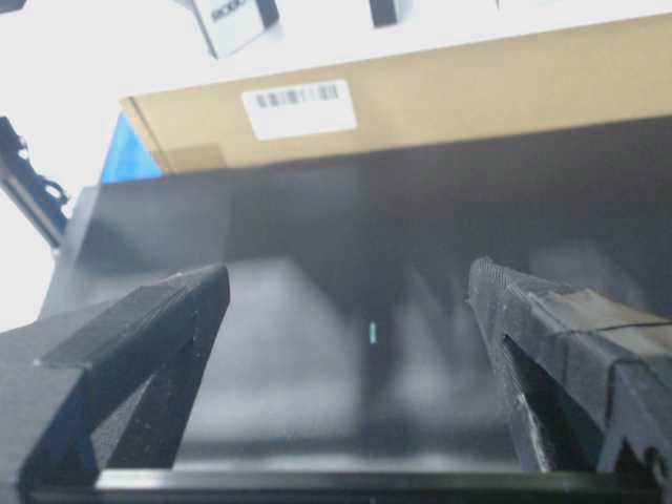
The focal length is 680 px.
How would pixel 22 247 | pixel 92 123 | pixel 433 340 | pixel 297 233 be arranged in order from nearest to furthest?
pixel 433 340
pixel 297 233
pixel 22 247
pixel 92 123

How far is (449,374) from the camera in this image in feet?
1.174

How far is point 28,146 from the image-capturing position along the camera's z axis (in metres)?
0.489

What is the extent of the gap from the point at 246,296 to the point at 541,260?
17.5 cm

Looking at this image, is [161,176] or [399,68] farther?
[161,176]

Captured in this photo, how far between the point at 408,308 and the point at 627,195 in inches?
5.85

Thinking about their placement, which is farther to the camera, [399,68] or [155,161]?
[155,161]

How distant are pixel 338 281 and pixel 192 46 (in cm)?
16.3

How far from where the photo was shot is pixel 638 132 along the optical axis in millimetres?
433

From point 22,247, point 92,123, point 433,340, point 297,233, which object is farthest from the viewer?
point 92,123

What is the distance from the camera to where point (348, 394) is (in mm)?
362

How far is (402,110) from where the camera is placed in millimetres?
443

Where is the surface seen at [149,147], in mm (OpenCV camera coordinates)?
(-128, -80, 479)

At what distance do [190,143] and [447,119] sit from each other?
177mm

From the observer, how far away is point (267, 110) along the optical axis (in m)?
0.447

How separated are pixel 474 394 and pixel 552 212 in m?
0.129

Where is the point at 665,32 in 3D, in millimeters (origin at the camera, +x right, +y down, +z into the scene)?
(189, -130, 385)

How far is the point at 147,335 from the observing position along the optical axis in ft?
0.339

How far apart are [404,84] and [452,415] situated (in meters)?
0.205

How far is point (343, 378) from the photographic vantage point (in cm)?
36.9

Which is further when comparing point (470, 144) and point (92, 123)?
point (92, 123)

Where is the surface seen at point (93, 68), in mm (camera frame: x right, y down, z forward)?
(-147, -119, 420)

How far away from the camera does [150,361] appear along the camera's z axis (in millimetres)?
105
